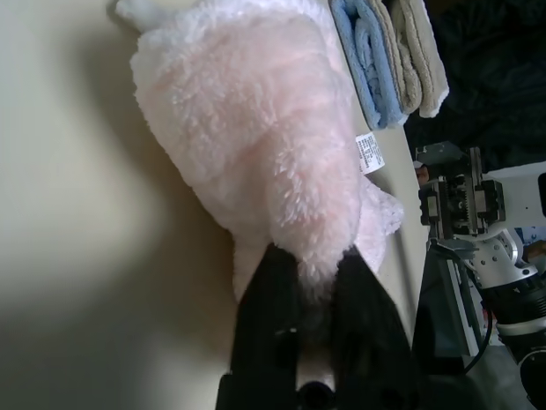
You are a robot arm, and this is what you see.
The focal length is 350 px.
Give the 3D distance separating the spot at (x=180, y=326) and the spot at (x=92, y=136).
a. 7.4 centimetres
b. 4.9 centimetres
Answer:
a
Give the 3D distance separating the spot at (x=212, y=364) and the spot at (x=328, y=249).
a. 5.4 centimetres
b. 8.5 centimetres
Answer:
b
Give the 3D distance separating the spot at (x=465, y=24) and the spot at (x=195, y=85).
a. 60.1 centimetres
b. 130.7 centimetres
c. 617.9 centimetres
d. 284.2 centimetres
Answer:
b
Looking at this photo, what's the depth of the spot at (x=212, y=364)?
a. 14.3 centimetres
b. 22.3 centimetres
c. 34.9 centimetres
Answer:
a
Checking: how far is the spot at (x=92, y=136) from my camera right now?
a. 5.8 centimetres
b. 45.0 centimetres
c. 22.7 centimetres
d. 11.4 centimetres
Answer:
d
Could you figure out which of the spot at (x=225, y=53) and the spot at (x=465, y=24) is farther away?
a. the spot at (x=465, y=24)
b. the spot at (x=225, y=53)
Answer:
a
